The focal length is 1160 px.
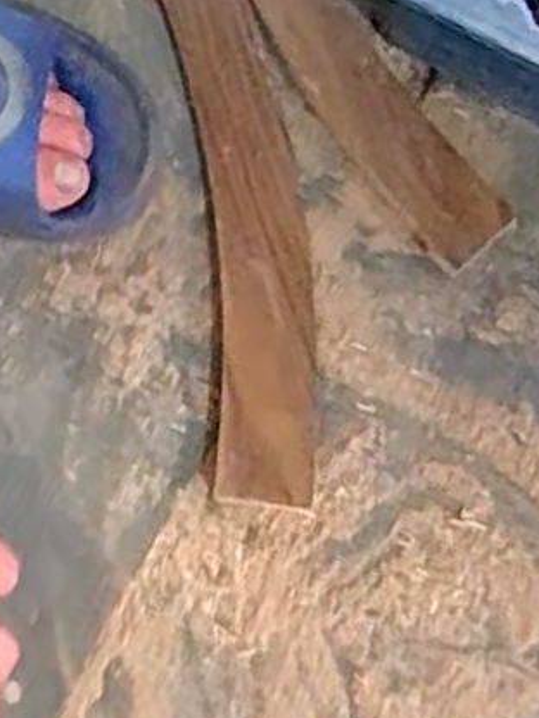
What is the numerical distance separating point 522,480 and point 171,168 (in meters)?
0.228

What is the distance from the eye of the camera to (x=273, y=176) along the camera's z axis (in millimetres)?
588

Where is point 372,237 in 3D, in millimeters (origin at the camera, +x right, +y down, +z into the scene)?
(52, -62, 593)

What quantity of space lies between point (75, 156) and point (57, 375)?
0.351 feet

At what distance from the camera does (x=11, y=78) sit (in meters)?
0.538

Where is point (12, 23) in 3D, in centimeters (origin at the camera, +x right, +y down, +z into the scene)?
(-12.9, -16.8, 56.1)

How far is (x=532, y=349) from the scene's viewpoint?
0.587 meters

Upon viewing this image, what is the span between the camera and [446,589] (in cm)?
55.8

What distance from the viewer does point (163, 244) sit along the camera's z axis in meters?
0.582

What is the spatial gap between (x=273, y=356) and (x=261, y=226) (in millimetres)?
68

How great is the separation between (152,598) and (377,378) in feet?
0.484

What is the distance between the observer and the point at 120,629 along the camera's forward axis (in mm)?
542

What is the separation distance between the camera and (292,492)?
0.545 meters

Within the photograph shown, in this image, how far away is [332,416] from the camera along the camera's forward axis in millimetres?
571

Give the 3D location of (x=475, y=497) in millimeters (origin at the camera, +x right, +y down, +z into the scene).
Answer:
(96, 63, 569)

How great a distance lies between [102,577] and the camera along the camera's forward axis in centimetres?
54.2

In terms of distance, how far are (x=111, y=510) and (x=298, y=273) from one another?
14.2 centimetres

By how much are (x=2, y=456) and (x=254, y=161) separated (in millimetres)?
192
